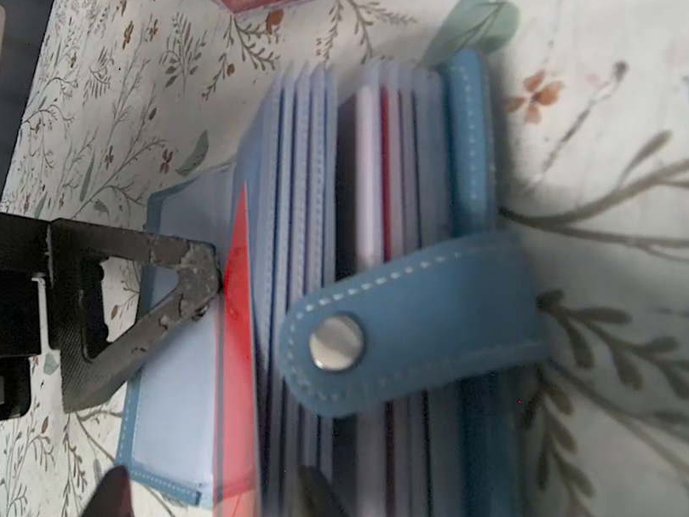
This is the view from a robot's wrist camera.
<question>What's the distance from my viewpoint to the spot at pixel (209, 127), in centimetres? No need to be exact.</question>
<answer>23 centimetres.</answer>
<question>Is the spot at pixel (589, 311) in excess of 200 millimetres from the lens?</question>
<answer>No.</answer>
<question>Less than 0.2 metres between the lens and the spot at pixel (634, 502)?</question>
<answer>Yes.</answer>
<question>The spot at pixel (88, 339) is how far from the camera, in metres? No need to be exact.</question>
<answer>0.20 metres.</answer>
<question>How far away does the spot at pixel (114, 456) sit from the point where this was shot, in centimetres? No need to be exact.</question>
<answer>25 centimetres.</answer>
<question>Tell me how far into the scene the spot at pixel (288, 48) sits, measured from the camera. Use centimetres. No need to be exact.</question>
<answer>20 centimetres.</answer>
